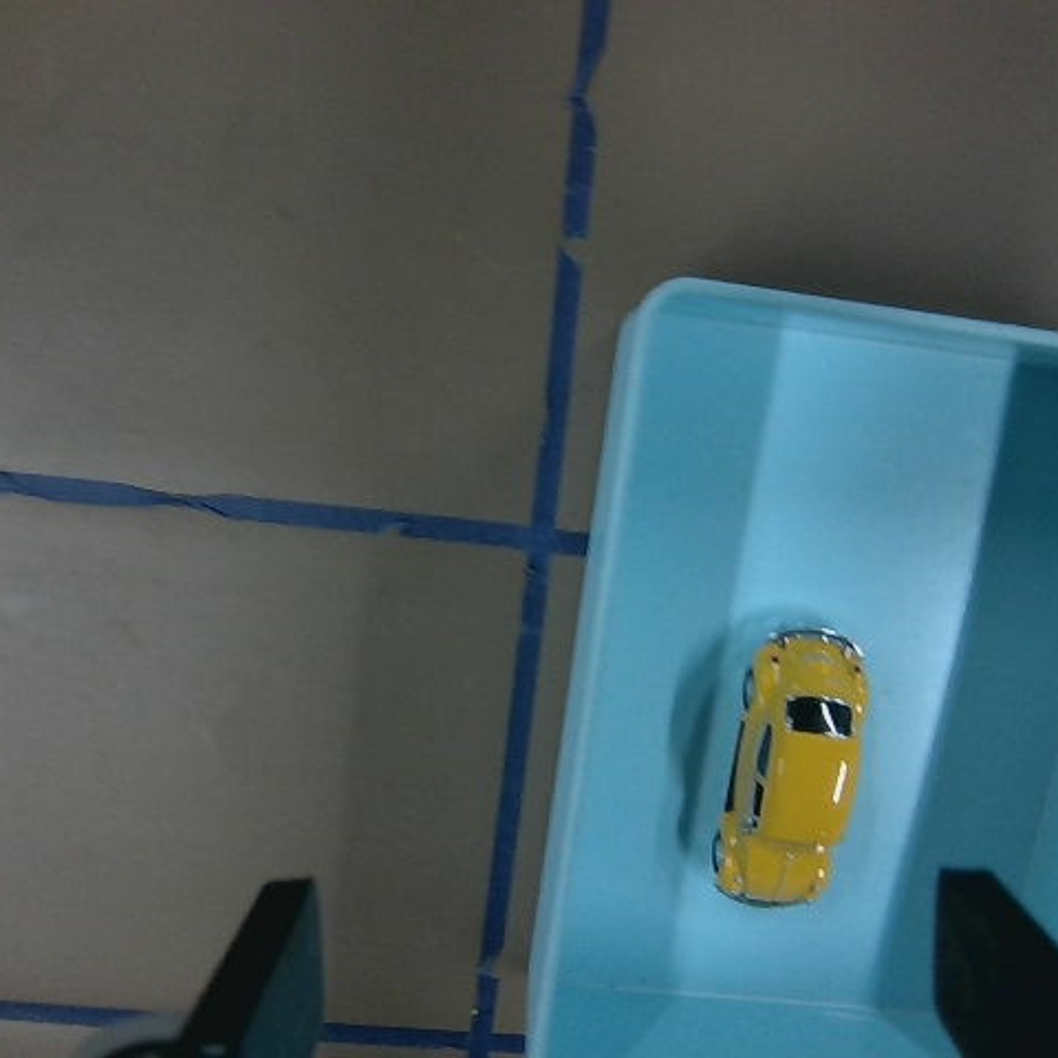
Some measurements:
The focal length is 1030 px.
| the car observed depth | 40 cm. |
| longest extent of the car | 12 cm. |
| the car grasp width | 5 cm. |
